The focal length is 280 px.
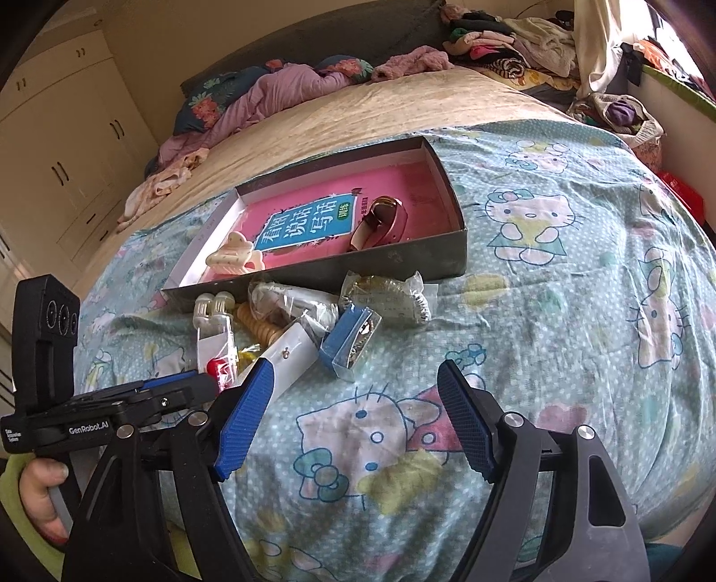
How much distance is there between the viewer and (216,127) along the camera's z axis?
1.17 meters

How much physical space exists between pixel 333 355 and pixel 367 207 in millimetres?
181

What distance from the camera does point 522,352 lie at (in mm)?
143

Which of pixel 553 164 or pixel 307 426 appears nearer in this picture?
pixel 307 426

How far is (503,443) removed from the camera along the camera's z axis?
6.6 centimetres

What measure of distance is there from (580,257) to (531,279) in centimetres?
5.7

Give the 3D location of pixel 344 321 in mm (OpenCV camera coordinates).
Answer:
(-7, 18, 178)

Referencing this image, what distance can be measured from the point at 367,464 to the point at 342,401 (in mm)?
45

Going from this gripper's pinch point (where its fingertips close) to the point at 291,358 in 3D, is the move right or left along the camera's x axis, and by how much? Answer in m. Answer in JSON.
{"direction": "left", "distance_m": 0.044}

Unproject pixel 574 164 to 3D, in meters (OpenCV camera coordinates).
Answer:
(0.296, -0.175, 0.251)

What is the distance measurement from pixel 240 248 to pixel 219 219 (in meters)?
0.13

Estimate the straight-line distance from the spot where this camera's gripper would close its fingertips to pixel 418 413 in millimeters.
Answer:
51

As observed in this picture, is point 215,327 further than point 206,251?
No

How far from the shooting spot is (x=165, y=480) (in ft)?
0.52

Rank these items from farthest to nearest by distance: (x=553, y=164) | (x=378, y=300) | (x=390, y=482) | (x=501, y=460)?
(x=553, y=164) > (x=378, y=300) > (x=390, y=482) > (x=501, y=460)

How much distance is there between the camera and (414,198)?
0.28 metres

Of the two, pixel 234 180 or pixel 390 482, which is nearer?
pixel 390 482

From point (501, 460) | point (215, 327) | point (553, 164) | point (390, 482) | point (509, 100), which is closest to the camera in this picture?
point (501, 460)

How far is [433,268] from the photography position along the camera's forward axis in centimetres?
19.6

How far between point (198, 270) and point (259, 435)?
23.2 cm

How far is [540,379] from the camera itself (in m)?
0.13

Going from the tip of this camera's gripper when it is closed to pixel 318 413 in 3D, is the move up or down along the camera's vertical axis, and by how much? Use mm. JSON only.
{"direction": "down", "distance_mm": 41}

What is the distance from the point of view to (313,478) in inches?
5.44

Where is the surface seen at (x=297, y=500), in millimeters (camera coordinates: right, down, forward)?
(-36, 127, 131)

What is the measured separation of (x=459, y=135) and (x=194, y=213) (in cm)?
52.7

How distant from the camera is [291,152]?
1.820ft

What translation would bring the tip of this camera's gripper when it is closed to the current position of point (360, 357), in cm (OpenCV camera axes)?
(0.3, 0.7, 5.7)
